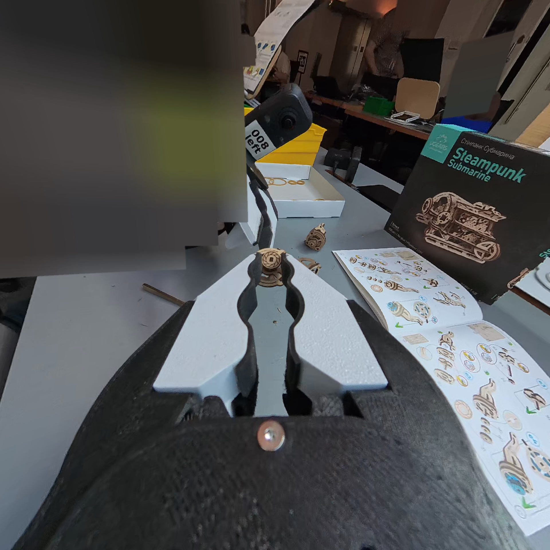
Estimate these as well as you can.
1. So how far away from us is the point at [74, 289] in this picture, in metres?
0.250 metres
2. So how far away from us is the point at [353, 173] in this picture, in metres?
0.579 metres
3. So how far away from us is the point at [282, 357] in this picture, in metres?
0.223 metres
4. So how far away from us is the point at [300, 42] in this picture, in metres?
4.752 metres
